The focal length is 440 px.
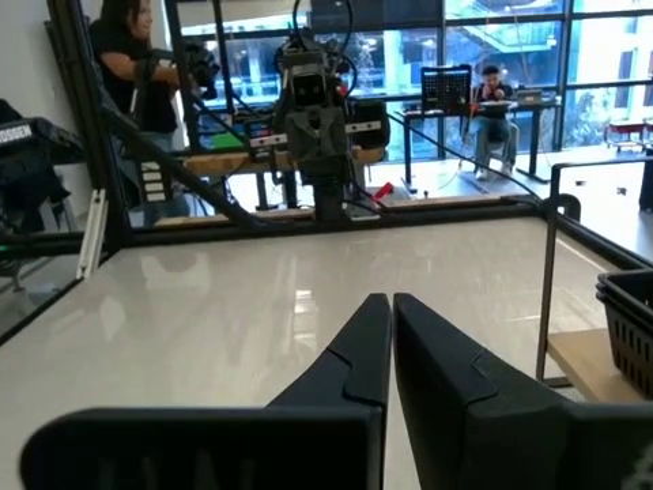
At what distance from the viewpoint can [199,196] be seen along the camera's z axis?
764 mm

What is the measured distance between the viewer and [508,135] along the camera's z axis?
294.7 centimetres

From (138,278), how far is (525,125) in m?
3.162

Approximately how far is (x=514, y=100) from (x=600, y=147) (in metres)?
0.833

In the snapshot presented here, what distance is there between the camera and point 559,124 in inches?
125.00

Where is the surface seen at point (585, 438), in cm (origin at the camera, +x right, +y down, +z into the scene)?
(2.1, 1.6, 3.4)

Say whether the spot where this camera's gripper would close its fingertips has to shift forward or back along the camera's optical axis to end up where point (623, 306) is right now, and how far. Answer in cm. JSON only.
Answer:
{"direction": "forward", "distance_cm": 16.7}

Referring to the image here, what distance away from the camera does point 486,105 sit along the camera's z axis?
2.878 meters

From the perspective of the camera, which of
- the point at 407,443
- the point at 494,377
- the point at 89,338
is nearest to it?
the point at 494,377

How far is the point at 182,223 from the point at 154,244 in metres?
0.060

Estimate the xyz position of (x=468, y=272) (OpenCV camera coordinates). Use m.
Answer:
(0.180, 0.035, 0.548)

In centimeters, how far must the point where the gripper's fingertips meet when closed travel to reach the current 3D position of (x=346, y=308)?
39.4

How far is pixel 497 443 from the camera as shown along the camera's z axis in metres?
0.048

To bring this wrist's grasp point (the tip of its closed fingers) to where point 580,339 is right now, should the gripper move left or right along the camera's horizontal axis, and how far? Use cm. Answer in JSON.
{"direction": "right", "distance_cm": 17.6}

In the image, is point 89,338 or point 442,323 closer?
point 442,323

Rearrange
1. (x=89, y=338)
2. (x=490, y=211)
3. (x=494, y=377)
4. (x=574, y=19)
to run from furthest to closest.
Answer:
1. (x=574, y=19)
2. (x=490, y=211)
3. (x=89, y=338)
4. (x=494, y=377)

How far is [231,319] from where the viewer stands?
501 mm

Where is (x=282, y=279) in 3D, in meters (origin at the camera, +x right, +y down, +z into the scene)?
(-0.056, 0.045, 0.583)

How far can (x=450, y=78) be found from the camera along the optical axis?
2814 mm

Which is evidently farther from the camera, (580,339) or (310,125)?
(310,125)

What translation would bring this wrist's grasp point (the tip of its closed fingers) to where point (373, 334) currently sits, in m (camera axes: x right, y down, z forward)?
(-0.010, -0.002, -0.028)

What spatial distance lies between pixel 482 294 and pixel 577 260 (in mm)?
166

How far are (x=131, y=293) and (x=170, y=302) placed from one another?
0.072m

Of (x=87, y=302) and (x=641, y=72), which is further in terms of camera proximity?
(x=641, y=72)

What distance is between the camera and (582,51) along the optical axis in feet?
9.862

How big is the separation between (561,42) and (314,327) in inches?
133.42

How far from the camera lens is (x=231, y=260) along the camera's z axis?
65.8cm
